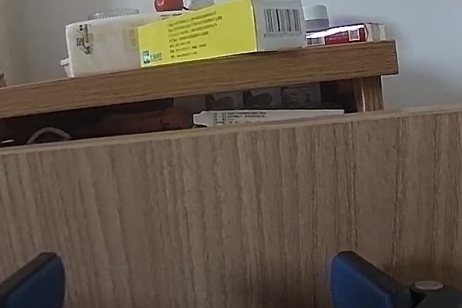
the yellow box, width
roughly 3.8 cm

